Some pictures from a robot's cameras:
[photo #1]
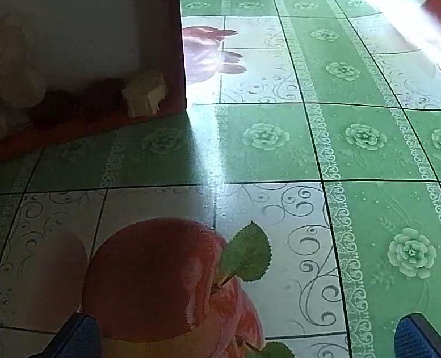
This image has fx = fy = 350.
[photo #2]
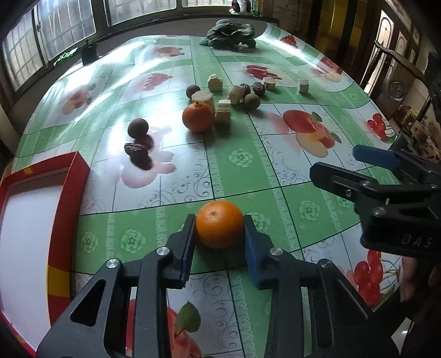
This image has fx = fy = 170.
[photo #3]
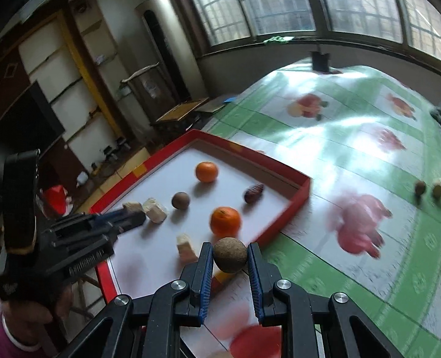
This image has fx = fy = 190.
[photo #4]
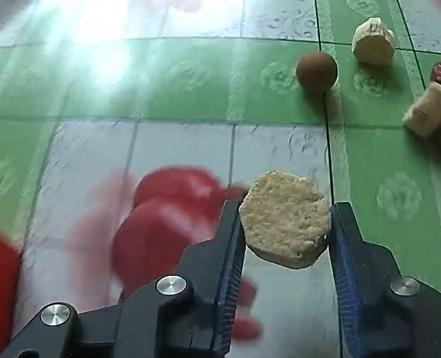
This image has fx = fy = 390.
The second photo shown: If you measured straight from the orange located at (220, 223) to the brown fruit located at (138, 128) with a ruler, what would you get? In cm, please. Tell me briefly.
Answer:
They're about 14cm apart.
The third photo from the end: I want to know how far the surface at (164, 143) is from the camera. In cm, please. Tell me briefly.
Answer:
Approximately 18cm.
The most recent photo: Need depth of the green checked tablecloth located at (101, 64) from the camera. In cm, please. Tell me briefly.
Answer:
Looks like 21cm.
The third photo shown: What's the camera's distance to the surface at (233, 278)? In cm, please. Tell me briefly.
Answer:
Roughly 17cm.
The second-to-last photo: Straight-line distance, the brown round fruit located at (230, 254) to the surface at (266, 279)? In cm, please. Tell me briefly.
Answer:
I get 3cm.
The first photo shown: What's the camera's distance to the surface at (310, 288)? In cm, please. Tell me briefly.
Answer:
About 12cm.
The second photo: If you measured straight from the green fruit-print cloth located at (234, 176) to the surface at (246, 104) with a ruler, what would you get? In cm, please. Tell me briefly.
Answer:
About 11cm, straight-line.
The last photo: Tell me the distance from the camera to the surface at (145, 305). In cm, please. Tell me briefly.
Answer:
8cm or so.
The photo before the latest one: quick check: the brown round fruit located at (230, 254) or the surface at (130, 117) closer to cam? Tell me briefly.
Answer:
That's the brown round fruit located at (230, 254).
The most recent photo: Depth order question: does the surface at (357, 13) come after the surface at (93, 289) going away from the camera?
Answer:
Yes
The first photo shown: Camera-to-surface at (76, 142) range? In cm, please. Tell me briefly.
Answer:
I'd estimate 18cm.
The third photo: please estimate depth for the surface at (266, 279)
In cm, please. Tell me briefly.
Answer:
Estimated at 8cm.
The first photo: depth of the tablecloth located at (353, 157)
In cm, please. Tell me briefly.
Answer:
Its depth is about 16cm.
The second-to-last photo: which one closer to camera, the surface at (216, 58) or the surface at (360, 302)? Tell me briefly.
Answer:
The surface at (360, 302).
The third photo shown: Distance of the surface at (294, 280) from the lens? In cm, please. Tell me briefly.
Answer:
15cm, roughly.
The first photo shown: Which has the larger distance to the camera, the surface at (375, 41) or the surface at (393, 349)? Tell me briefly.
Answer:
the surface at (375, 41)
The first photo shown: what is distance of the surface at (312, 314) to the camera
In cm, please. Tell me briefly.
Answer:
I'd say 11cm.
